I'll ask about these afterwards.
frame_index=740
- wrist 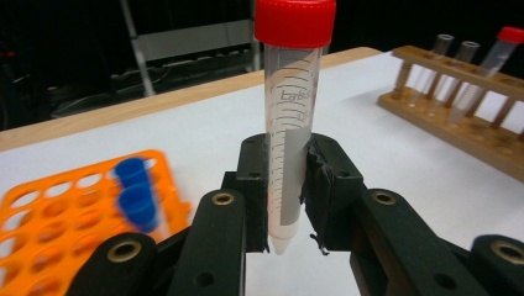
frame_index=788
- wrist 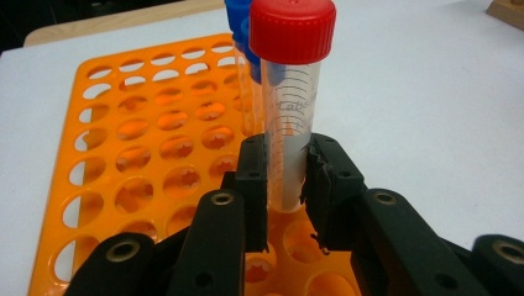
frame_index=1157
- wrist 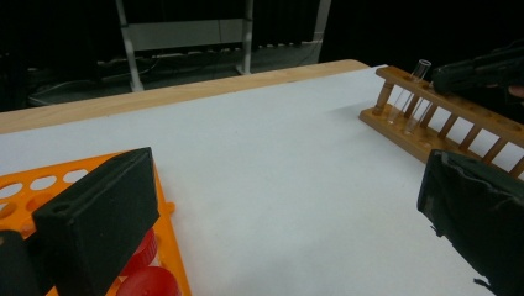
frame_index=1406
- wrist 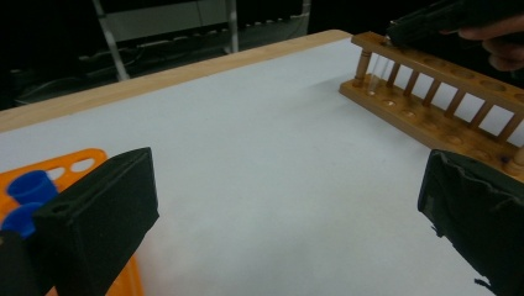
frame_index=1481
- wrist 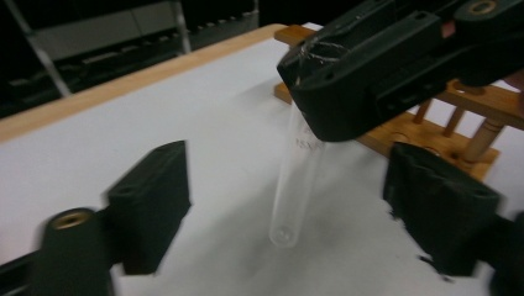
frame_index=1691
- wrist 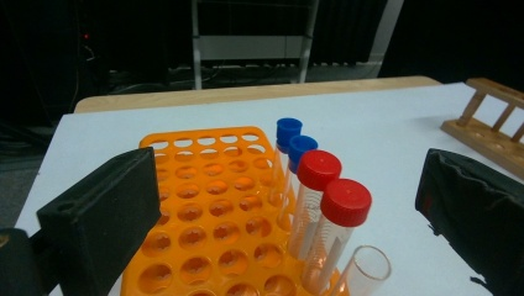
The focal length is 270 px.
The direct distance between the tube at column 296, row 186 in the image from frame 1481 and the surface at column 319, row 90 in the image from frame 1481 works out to 53 millimetres.
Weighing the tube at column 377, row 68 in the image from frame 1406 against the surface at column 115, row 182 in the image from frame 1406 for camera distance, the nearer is the surface at column 115, row 182 in the image from frame 1406.
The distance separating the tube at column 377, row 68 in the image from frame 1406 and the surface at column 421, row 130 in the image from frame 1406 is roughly 179 millimetres.
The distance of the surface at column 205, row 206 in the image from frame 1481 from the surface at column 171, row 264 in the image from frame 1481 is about 54 millimetres.
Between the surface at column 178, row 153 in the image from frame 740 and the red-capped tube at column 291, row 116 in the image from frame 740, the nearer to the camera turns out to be the red-capped tube at column 291, row 116 in the image from frame 740.
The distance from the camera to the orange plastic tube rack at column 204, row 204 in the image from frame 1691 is 200 millimetres.
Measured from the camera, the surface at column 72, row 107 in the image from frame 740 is 1624 millimetres away.
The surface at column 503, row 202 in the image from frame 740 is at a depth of 263 millimetres.
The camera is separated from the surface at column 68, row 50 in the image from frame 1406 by 1361 millimetres.
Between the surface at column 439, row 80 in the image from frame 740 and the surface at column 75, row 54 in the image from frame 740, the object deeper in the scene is the surface at column 75, row 54 in the image from frame 740.
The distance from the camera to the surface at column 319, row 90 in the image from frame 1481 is 74 millimetres.
